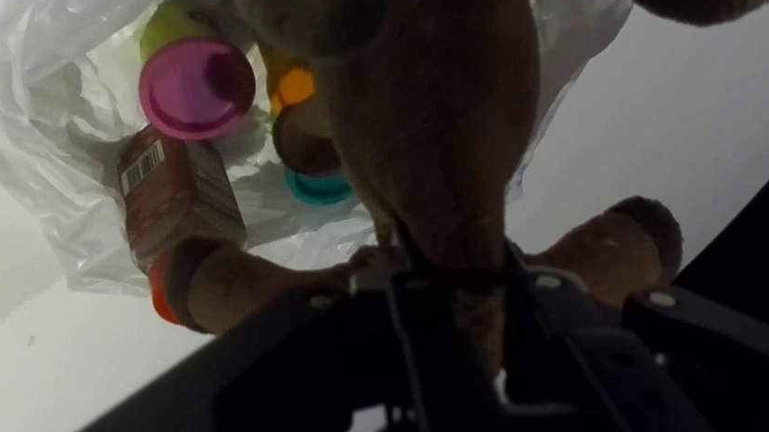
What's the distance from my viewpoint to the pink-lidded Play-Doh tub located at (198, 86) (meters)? Looks like 0.298 meters.
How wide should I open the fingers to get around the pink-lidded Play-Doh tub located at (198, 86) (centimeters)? Probably around 4.8 centimeters.
